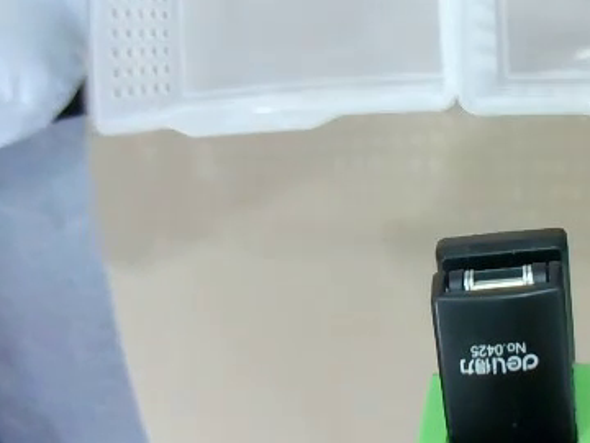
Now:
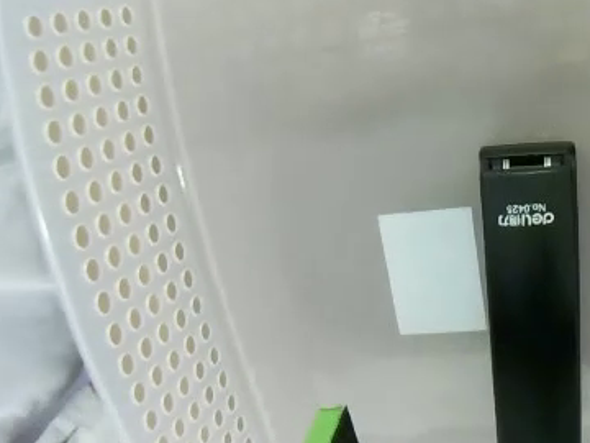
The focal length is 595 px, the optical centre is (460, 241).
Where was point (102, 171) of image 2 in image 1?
out of view
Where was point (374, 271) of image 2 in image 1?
out of view
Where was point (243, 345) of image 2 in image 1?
out of view
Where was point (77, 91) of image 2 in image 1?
out of view
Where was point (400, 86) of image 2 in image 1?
out of view
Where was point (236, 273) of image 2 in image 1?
out of view
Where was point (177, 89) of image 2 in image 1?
out of view
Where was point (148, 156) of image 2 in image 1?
out of view
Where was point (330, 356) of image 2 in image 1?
out of view
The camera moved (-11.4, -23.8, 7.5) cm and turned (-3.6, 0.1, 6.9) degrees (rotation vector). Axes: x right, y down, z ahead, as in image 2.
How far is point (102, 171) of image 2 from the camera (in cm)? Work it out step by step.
In image 1: out of view, so can't triangulate
Estimated depth ≈ 17.8 cm
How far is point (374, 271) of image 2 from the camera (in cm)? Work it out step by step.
In image 1: out of view, so can't triangulate
Estimated depth ≈ 22.7 cm
